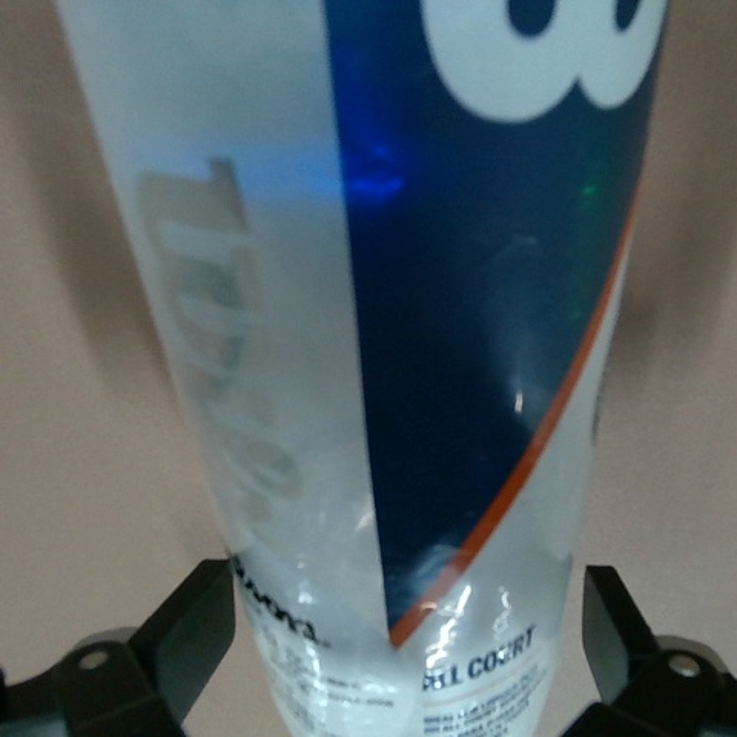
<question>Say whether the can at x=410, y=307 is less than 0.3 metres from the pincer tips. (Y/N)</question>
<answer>Y</answer>
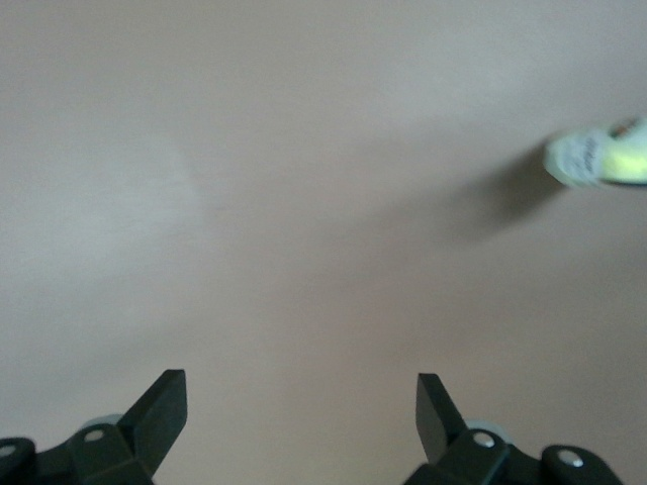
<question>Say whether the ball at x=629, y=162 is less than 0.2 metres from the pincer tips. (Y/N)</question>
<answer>N</answer>
